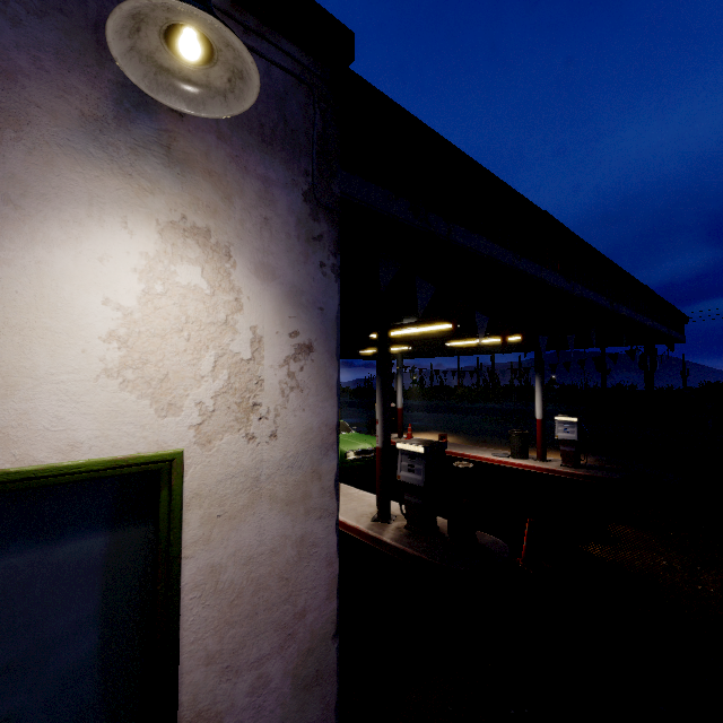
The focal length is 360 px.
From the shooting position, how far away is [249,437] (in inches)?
72.1

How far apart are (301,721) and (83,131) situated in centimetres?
301

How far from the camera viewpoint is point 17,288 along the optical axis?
4.23 feet

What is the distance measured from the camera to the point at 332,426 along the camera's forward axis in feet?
7.14

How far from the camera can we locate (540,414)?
11867 mm

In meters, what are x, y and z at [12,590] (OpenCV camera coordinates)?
(-1.24, 0.82, 1.29)

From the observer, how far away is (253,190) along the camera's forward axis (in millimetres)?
1899

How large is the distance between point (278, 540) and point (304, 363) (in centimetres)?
96

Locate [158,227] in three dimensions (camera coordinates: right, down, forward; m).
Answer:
(-0.90, -0.59, 1.60)

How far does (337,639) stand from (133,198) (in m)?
2.55

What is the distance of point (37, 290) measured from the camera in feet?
4.34

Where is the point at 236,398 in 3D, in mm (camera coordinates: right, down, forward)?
(-620, 182, 1797)

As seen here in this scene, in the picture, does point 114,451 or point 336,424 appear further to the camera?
point 336,424

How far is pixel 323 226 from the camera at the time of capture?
219 cm

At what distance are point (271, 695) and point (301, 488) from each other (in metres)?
1.03

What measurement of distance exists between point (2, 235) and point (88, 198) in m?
0.32

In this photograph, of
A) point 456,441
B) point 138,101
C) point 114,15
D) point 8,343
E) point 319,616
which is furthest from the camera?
point 456,441

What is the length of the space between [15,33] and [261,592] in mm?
2539

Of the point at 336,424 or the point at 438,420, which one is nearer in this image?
the point at 336,424

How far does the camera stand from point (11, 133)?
51.0 inches

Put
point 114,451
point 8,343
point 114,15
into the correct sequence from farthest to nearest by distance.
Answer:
1. point 114,451
2. point 8,343
3. point 114,15

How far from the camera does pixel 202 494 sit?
1674 millimetres

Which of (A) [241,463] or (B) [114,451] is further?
(A) [241,463]
